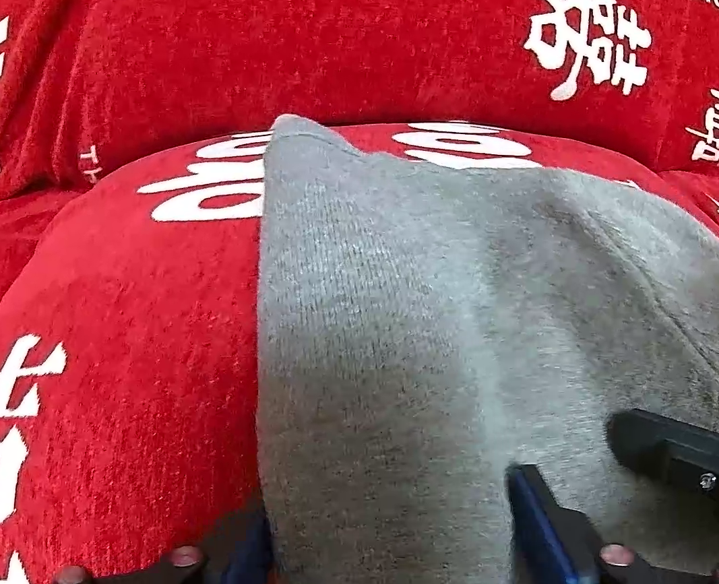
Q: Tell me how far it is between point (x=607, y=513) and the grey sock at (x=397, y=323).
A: The real-world distance between point (x=607, y=513) and the grey sock at (x=397, y=323) is approximately 8.6cm.
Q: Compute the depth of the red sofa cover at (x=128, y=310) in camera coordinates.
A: The distance between the lens and the red sofa cover at (x=128, y=310) is 20.0cm.
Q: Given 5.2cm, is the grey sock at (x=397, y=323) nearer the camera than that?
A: No
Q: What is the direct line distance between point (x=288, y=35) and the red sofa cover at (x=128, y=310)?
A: In the real scene, point (x=288, y=35) and the red sofa cover at (x=128, y=310) are separated by 30.6cm, point to point.
